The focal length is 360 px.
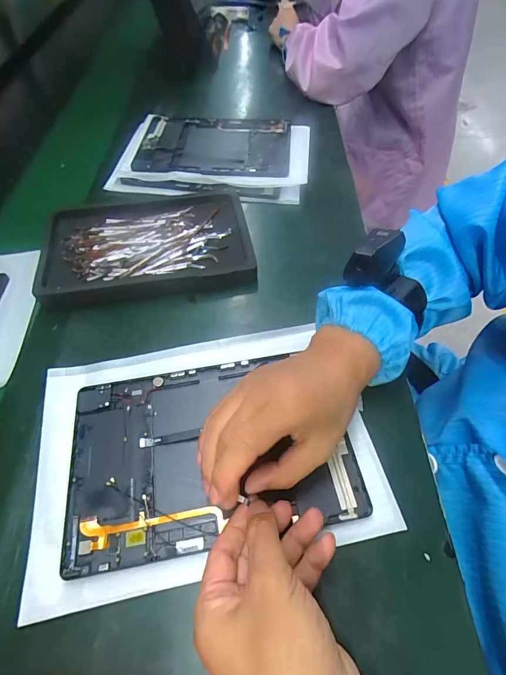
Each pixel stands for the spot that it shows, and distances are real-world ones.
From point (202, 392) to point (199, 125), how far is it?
48.1cm

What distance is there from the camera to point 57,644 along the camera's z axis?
24.1 cm

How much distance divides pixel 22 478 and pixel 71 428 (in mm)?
52

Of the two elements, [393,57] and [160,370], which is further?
[393,57]

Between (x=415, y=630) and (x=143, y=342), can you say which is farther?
(x=143, y=342)

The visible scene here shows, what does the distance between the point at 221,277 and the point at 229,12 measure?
2.995 feet

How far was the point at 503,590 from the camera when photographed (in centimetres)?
24.2

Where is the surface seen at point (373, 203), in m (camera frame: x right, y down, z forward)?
(0.323, -0.359, 0.969)

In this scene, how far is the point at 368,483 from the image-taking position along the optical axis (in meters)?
0.298

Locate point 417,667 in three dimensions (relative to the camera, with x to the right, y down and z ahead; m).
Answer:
(0.105, 0.211, 0.230)

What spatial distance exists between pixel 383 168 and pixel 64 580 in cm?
100.1

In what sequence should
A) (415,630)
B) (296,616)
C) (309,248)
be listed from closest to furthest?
(296,616) → (415,630) → (309,248)

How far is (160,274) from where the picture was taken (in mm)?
409

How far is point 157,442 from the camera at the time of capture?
0.314 meters

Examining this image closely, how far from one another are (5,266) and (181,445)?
12.80 inches

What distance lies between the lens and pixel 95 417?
12.94 inches

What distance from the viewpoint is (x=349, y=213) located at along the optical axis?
1.636 feet

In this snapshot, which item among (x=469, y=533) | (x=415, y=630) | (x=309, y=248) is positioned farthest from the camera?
(x=309, y=248)

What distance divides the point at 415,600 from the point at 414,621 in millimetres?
12

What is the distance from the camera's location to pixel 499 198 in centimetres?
29.8

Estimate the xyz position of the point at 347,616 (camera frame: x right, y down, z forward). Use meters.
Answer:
(0.064, 0.187, 0.242)

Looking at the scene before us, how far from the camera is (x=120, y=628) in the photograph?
0.809 feet

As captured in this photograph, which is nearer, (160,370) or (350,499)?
(350,499)
